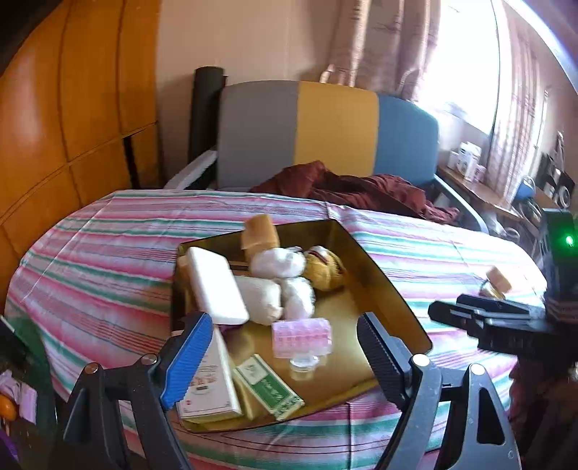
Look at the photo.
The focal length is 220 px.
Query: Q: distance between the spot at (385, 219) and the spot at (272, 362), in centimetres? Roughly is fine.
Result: roughly 44 centimetres
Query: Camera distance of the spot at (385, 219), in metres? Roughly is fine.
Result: roughly 0.52 metres
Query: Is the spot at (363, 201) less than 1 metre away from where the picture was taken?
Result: yes
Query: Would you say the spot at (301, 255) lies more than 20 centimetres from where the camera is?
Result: yes
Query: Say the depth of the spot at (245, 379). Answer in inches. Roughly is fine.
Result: roughly 8 inches
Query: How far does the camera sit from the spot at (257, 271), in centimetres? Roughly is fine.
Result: roughly 30 centimetres
